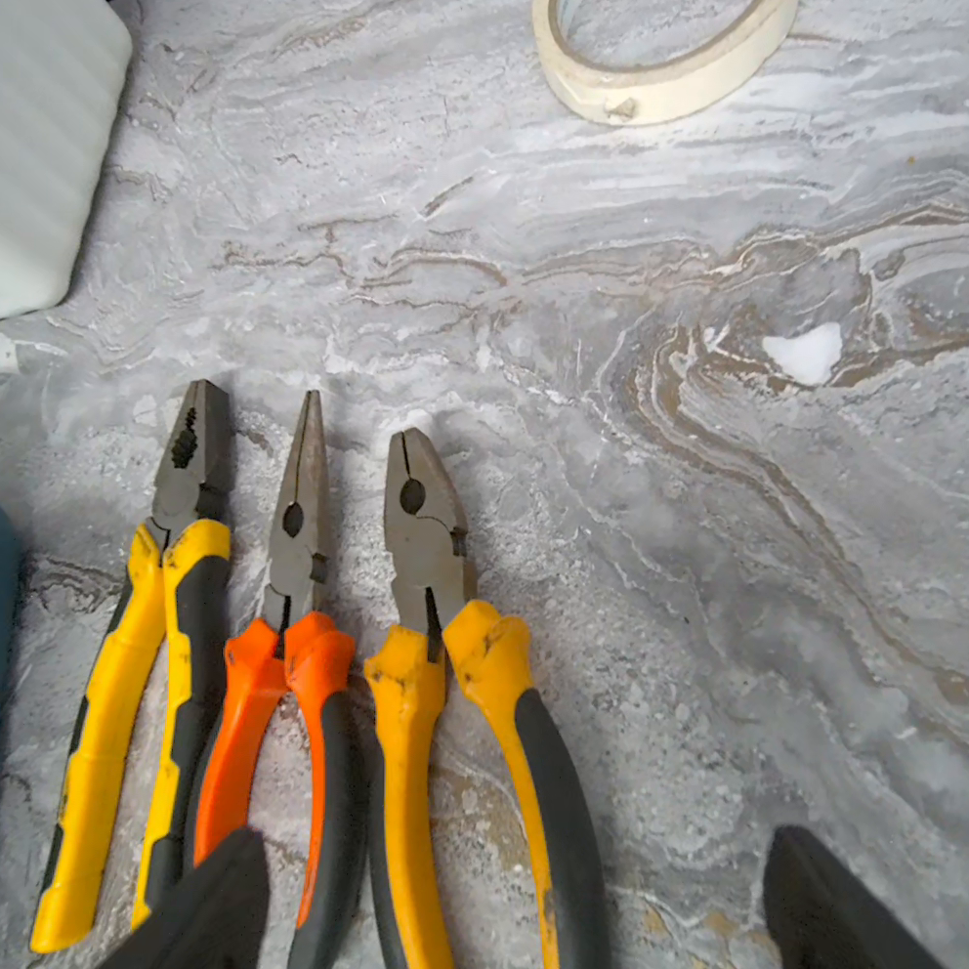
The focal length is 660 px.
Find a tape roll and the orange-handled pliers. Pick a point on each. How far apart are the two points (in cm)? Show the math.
Tape roll: at (653, 95), depth ~ 22.8 cm
Orange-handled pliers: at (294, 652), depth ~ 19.3 cm
Difference in the image plane ~ 20.6 cm
Depth difference = 22.8 - 19.3 = 3.5 cm
Straight-line distance = sqrt(difference in the image plane**2 + depth difference**2) = sqrt(20.6**2 + 3.5**2) = 20.9 cm
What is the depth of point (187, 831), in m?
0.188
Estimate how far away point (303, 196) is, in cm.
28.3
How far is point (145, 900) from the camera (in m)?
0.185
